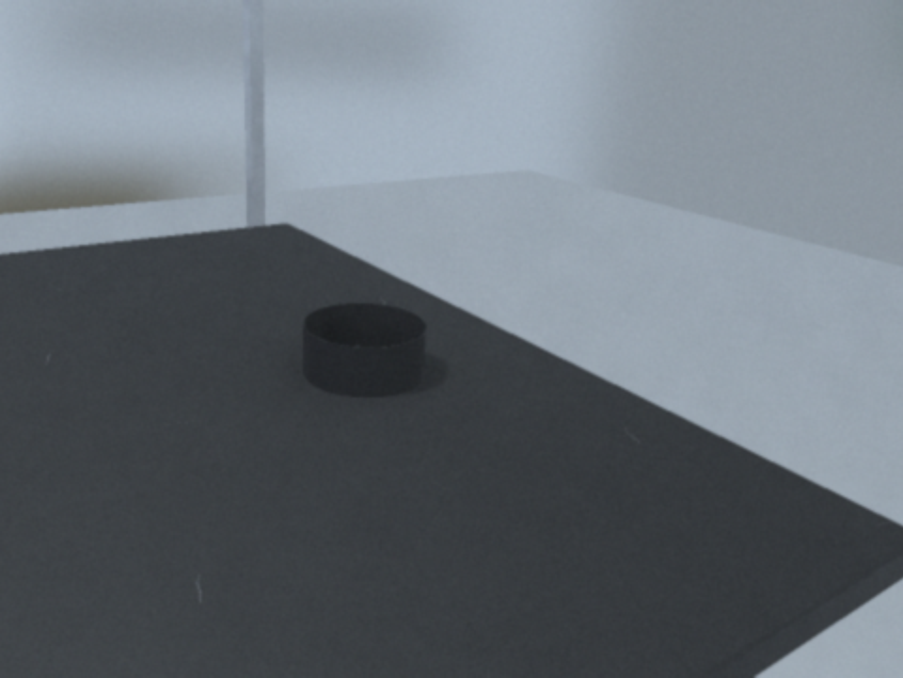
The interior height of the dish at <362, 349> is 1.8 in.
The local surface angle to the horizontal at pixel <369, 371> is 90°.
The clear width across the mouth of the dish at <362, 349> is 4.4 in.
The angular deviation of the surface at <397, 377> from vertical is 1°.
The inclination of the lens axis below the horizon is 22°.
